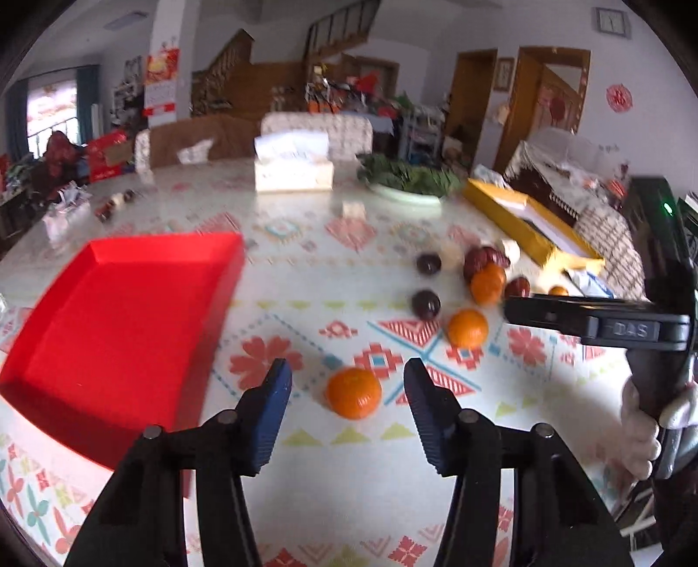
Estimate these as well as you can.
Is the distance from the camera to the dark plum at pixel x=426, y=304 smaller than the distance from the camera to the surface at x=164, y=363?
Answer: no
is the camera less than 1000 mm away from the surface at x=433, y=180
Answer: yes
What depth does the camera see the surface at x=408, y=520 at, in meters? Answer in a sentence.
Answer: From where the picture was taken, the surface at x=408, y=520 is about 0.111 m away.
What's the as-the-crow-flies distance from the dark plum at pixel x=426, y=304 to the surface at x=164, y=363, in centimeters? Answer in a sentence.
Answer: distance from the dark plum at pixel x=426, y=304 to the surface at x=164, y=363 is roughly 22.3 cm
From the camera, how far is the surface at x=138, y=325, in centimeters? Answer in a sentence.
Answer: In this image, the depth of the surface at x=138, y=325 is roughly 18.6 cm.
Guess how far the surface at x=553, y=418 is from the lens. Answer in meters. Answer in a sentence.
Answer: Along the camera's viewing axis, the surface at x=553, y=418 is 0.164 m out.
